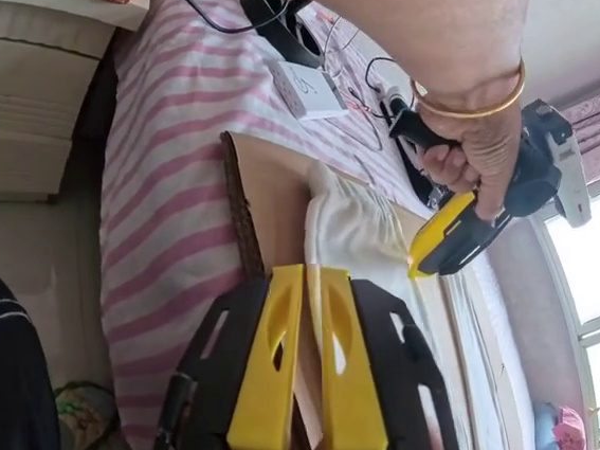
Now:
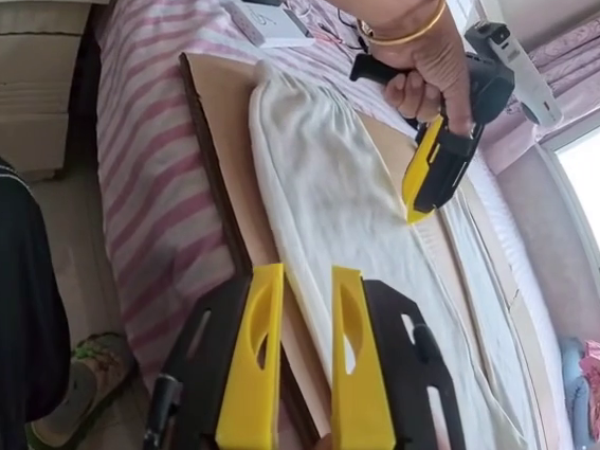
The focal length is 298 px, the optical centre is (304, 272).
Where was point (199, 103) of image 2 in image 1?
[248, 213]
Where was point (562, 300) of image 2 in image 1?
[539, 366]
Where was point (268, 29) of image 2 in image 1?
[309, 98]
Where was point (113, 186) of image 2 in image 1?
[122, 268]
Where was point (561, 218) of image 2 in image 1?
[544, 287]
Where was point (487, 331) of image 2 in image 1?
[479, 423]
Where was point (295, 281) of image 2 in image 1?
hidden
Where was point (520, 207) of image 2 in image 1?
[505, 273]
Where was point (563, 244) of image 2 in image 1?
[544, 312]
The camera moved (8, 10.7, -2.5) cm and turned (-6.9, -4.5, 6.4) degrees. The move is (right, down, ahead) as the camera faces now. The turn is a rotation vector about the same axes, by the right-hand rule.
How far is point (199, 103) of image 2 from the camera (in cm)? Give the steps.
Match in image 1: (248, 213)
Lens distortion: too large to triangulate
Estimated depth ≈ 29.3 cm
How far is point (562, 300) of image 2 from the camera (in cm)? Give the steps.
Match in image 1: (539, 366)
Lens distortion: too large to triangulate
Estimated depth ≈ 221.9 cm
